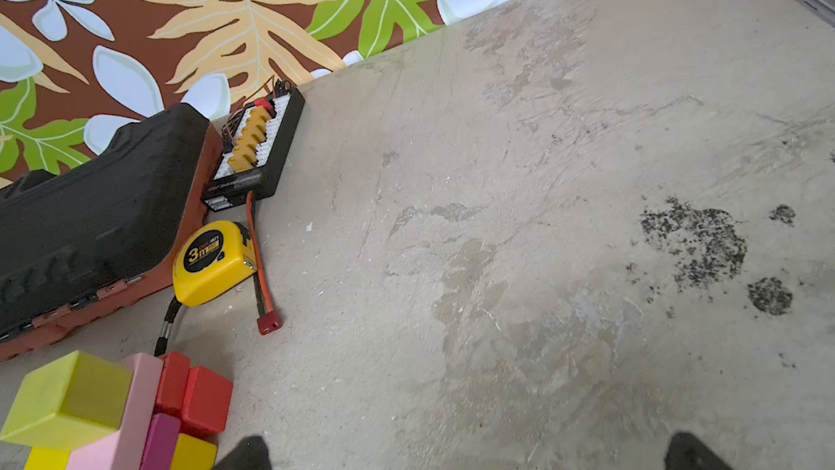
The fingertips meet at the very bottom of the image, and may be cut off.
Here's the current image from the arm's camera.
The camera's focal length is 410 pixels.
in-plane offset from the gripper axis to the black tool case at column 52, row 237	33.2 cm left, then 7.2 cm down
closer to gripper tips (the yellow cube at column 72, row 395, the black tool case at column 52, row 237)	The yellow cube
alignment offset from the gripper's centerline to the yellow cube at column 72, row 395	17.6 cm left, then 6.1 cm down
